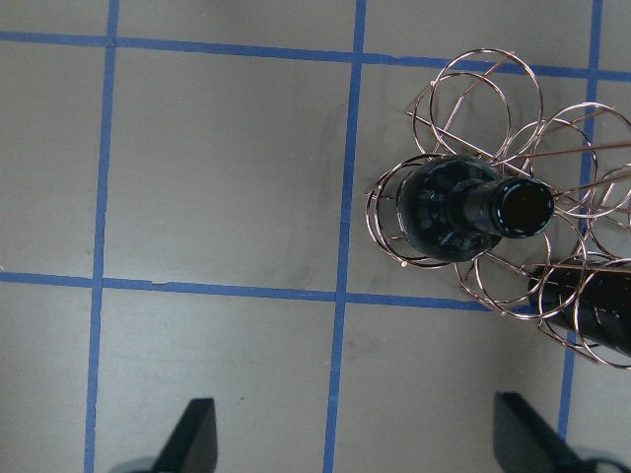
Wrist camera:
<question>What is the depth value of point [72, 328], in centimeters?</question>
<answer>45.9 cm</answer>
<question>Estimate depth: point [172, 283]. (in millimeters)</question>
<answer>458 mm</answer>
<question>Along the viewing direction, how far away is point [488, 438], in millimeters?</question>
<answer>468 mm</answer>
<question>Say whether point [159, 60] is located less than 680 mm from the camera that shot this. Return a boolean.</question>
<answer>true</answer>
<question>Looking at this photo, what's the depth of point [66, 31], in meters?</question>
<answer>0.446 m</answer>
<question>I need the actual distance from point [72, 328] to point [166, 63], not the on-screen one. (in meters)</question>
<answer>0.281 m</answer>
